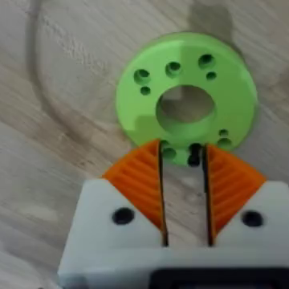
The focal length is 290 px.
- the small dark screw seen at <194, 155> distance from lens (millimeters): 190
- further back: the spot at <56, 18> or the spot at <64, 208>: spot at <64, 208>
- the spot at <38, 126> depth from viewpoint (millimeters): 228
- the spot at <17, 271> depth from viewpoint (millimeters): 353
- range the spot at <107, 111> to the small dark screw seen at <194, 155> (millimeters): 69
